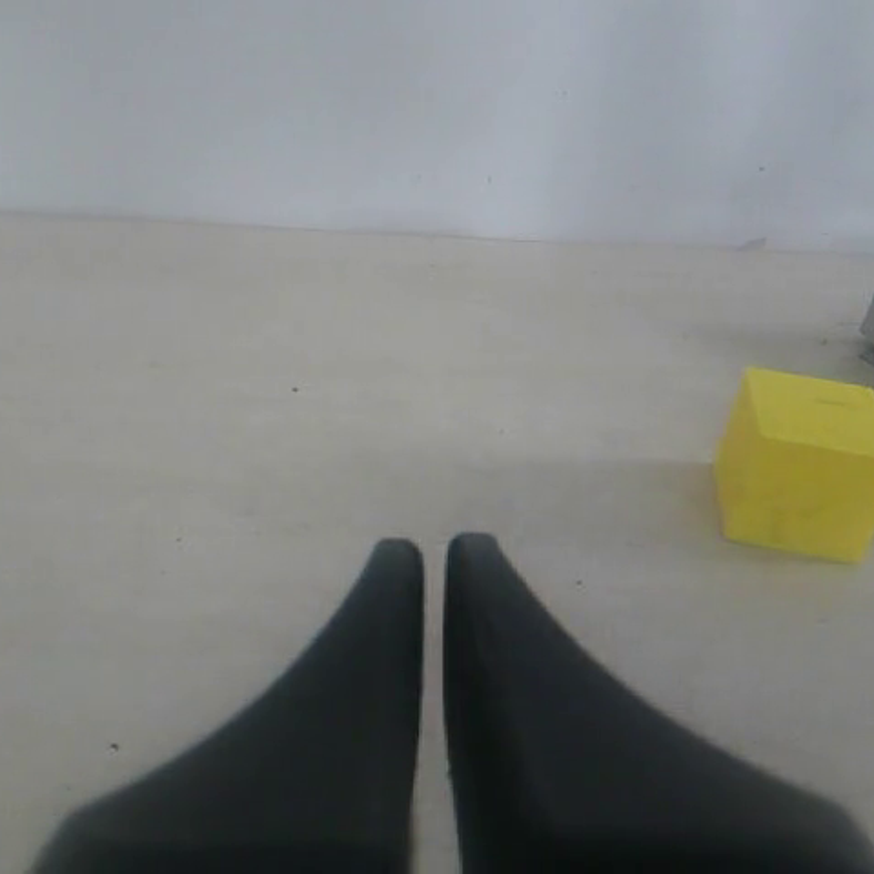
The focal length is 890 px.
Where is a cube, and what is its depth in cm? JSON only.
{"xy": [807, 465], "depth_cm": 38.9}
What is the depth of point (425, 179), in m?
0.68
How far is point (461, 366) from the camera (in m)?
0.53
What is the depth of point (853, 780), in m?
0.32
